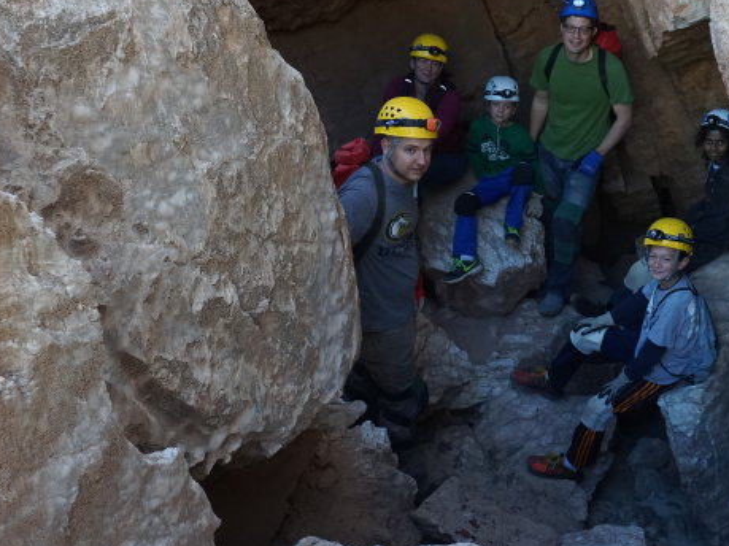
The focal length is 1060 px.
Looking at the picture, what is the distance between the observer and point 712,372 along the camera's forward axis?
4.38m

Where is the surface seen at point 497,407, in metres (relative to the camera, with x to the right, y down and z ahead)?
(0.66, 0.67, 5.26)

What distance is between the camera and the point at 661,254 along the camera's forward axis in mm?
4474

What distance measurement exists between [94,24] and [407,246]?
6.71 ft

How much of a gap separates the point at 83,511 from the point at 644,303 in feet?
10.5

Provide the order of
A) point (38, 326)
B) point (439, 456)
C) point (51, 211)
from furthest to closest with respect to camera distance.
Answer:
point (439, 456), point (51, 211), point (38, 326)

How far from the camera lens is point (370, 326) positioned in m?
4.46

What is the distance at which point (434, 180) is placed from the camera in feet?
18.6

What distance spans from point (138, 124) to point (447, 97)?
11.1 feet

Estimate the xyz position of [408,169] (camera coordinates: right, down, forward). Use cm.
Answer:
(17, -39, 397)

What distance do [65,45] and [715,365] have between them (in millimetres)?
3068

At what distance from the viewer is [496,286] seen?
5566 mm

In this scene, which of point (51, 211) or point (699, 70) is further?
point (699, 70)

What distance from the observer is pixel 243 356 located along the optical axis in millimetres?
2739

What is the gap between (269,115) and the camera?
9.60ft

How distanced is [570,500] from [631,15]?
2650 millimetres

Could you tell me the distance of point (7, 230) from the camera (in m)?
1.86

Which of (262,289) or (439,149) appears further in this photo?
(439,149)

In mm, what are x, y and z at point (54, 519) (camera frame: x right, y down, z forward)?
(-520, 419, 1908)

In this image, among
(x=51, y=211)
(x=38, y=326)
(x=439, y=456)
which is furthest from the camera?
(x=439, y=456)

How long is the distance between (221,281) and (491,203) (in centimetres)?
322

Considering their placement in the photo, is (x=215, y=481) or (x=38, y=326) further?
(x=215, y=481)

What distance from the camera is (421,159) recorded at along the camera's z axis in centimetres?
396
